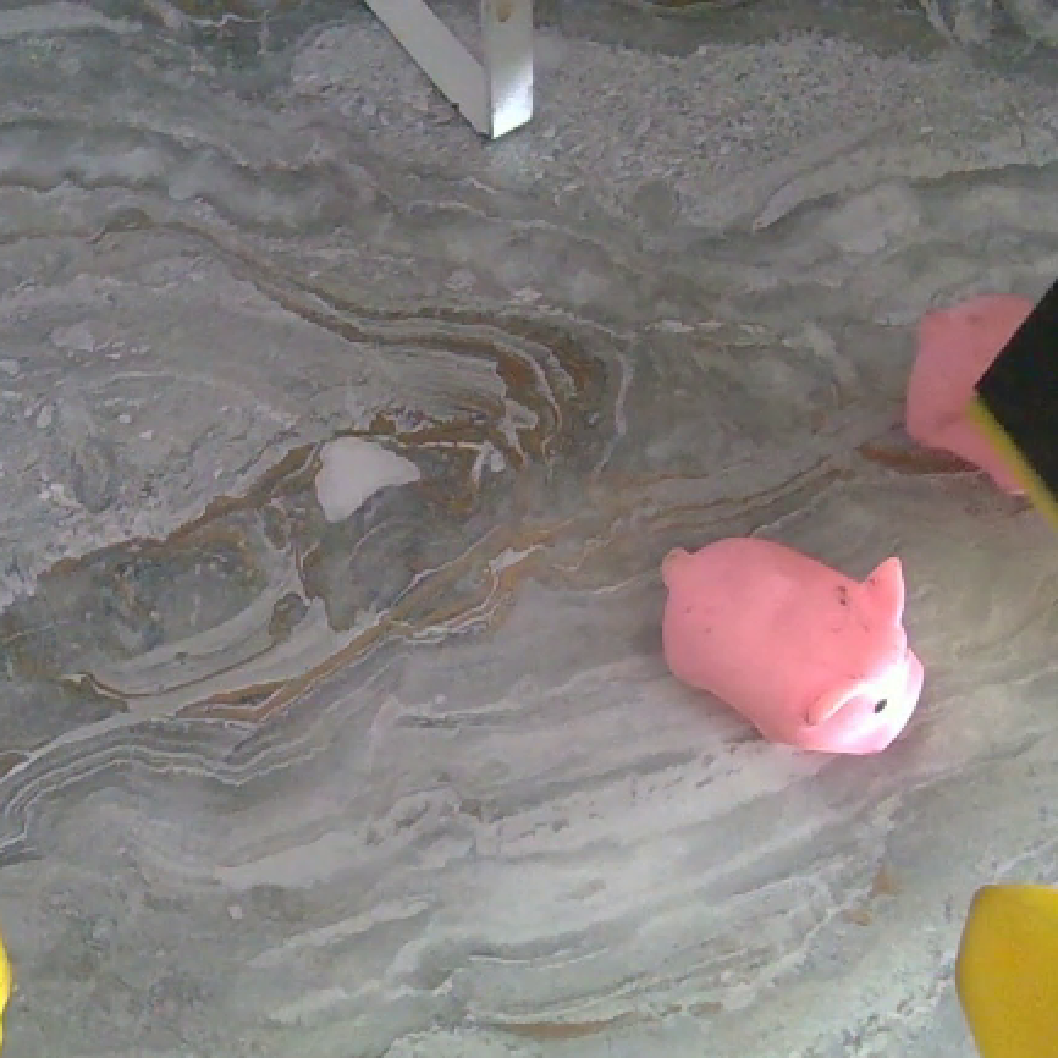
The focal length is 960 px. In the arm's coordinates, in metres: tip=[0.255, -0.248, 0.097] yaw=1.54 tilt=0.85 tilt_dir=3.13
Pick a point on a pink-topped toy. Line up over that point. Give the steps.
Pink-topped toy: at (966, 335)
Going straight down, the gripper lands at: (484, 970)
Gap right in the image ≈ 0.092 m
Gap up in the image ≈ 0.109 m
Image right, in the arm's axes = (cos(yaw), sin(yaw)) = (cos(1.54), sin(1.54)) = (0.031, 1.000)
Image up, in the arm's axes = (-sin(yaw), cos(yaw)) = (-1.000, 0.031)
Move = gap right * image right + gap up * image up = 0.092 * (0.031, 1.000) + 0.109 * (-1.000, 0.031) = (-0.106, 0.095) m
Target = tip + move = (0.255, -0.248) + (-0.106, 0.095) = (0.149, -0.153) m
Length of the move = sqrt((-0.106)^2 + 0.095^2) = 0.142 m
Lined up before the move (within 0.02 m)? 0.142 >= 0.02, so no
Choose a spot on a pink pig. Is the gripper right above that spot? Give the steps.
Pink pig: at (792, 641)
Going straight down, the gripper lands at: (484, 970)
Gap right in the image ≈ 0.052 m
Gap up in the image ≈ 0.051 m
Image right, in the arm's axes = (cos(yaw), sin(yaw)) = (cos(1.54), sin(1.54)) = (0.031, 1.000)
Image up, in the arm's axes = (-sin(yaw), cos(yaw)) = (-1.000, 0.031)
Move = gap right * image right + gap up * image up = 0.052 * (0.031, 1.000) + 0.051 * (-1.000, 0.031) = (-0.049, 0.054) m
Target = tip + move = (0.255, -0.248) + (-0.049, 0.054) = (0.206, -0.194) m
Length of the move = sqrt((-0.049)^2 + 0.054^2) = 0.073 m
Lined up (within 0.02 m)? 0.073 >= 0.02, so no
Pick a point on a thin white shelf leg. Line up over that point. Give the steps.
Thin white shelf leg: at (492, 96)
Going straight down, the gripper lands at: (484, 970)
Gap right in the image ≈ 0.004 m
Gap up in the image ≈ 0.184 m
Image right, in the arm's axes = (cos(yaw), sin(yaw)) = (cos(1.54), sin(1.54)) = (0.031, 1.000)
Image up, in the arm's axes = (-sin(yaw), cos(yaw)) = (-1.000, 0.031)
Move = gap right * image right + gap up * image up = 0.004 * (0.031, 1.000) + 0.184 * (-1.000, 0.031) = (-0.184, 0.010) m
Target = tip + move = (0.255, -0.248) + (-0.184, 0.010) = (0.071, -0.238) m
Length of the move = sqrt((-0.184)^2 + 0.010^2) = 0.184 m
Lined up before the move (within 0.02 m)? 0.184 >= 0.02, so no
